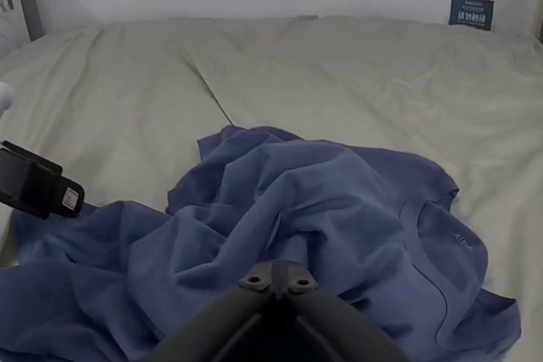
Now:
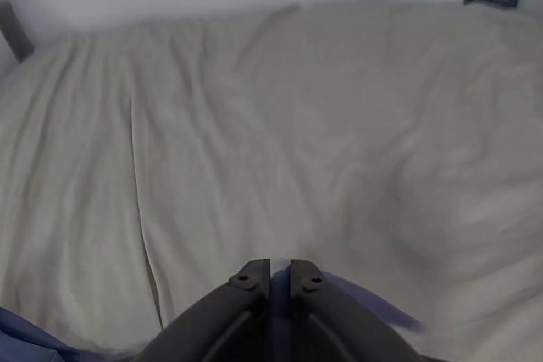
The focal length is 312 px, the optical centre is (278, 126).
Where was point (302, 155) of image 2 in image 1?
[351, 79]
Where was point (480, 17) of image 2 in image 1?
[464, 33]
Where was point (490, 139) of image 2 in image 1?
[484, 81]
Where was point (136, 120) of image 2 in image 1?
[192, 61]
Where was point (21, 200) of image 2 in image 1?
[59, 110]
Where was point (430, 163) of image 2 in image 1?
[446, 87]
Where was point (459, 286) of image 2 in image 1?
[494, 142]
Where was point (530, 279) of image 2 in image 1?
[541, 142]
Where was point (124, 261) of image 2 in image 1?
[201, 134]
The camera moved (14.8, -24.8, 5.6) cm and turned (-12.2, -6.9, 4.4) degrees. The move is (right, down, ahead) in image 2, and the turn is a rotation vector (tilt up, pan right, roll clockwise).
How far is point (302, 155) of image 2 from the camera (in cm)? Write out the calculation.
In image 1: (351, 79)
Lens distortion: small
Corrected for the turn = (351, 79) rotated by (12.2, 6.9, -4.4) degrees = (391, -3)
Parallax in y = -3 - 155 = -158 px
Pixels from centre = -3 - 126 = -129 px
Depth = (focal length * move down - pixels from centre * move ahead) / parallax = (312 * (-24.8) - (-129) * 5.6) / (-158) = (-7737.6 - (-722.4)) / (-158) = -7015.2 / (-158) = 44.4 cm
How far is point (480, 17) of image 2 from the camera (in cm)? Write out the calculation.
In image 1: (464, 33)
Lens distortion: too large to triangulate
Depth ~ 65.4 cm
